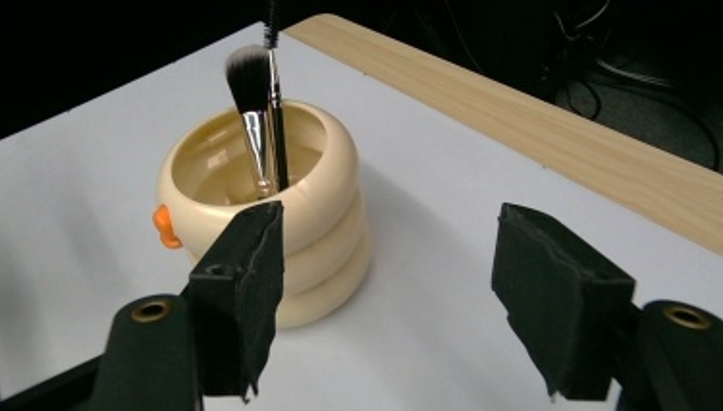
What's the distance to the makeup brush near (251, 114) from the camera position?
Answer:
21.6 cm
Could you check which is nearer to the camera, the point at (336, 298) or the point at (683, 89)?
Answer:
the point at (336, 298)
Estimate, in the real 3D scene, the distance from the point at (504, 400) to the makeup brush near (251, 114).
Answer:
19.1 cm
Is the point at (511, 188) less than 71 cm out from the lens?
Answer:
yes
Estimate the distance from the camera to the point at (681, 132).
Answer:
130.2 cm
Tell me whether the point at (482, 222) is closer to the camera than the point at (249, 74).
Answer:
no
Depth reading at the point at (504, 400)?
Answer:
20.7 cm
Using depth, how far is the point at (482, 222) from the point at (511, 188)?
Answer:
3.9 cm
